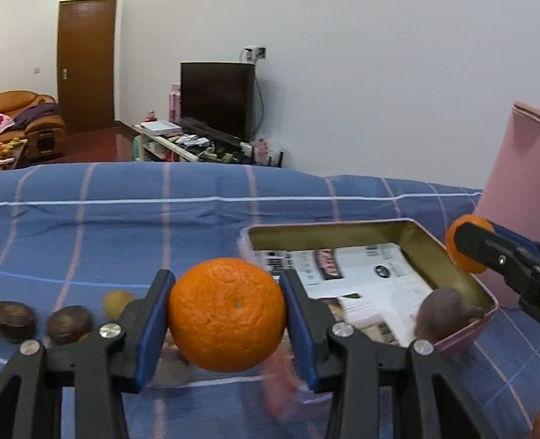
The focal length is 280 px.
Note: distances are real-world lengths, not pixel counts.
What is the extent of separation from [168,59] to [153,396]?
2779 mm

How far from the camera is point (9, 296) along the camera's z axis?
15.7 cm

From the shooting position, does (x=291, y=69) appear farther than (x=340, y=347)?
Yes

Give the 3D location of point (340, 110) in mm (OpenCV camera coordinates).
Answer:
(339, -495, 1210)

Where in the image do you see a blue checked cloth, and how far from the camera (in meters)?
[60,240], 0.222 meters

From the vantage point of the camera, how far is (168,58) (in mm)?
2214

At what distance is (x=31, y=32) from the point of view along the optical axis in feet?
6.82

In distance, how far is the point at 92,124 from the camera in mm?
3426

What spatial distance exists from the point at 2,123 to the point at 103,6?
2284 millimetres

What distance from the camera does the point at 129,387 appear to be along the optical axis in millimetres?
62

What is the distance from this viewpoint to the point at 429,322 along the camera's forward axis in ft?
0.59

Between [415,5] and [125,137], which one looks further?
[125,137]

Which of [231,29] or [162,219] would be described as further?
[231,29]

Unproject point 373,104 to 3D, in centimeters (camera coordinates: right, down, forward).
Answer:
(46.2, -48.3, 108.3)

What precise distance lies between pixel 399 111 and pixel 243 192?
3.283 ft

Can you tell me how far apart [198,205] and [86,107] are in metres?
4.26

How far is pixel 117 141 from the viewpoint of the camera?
3.15 meters

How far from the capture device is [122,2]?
282.3 centimetres
